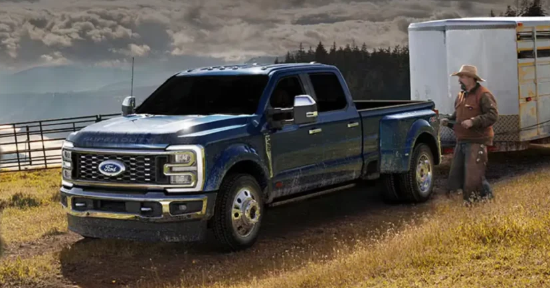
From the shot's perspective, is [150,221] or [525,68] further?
[525,68]

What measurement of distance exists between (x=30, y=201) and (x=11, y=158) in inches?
336

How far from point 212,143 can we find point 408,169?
4.32 metres

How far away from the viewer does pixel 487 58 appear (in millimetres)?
16454

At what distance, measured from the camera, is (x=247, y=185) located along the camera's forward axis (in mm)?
9731

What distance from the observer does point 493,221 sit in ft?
27.9

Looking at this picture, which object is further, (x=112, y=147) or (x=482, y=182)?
(x=482, y=182)

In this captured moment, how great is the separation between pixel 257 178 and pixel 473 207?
2.92 m

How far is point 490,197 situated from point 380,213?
173 cm

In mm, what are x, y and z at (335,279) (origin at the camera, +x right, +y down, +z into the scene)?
(572, 1267, 7525)

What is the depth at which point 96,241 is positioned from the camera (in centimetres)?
1070

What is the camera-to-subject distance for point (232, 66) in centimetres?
1132

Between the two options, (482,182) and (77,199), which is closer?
(77,199)

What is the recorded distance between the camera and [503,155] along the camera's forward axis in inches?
776

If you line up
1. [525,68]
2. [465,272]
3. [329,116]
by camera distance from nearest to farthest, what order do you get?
[465,272] < [329,116] < [525,68]

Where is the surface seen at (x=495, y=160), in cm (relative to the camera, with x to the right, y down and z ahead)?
(524, 39, 1886)

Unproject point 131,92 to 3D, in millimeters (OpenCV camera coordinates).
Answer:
(-1982, -715, 11094)

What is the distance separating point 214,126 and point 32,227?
419 cm

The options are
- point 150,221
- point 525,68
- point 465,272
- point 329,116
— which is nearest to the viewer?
point 465,272

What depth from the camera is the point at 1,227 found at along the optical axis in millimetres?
12716

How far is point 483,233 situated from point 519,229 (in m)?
0.37

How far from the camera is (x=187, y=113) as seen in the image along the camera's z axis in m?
10.6

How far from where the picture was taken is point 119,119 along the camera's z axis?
10396 mm
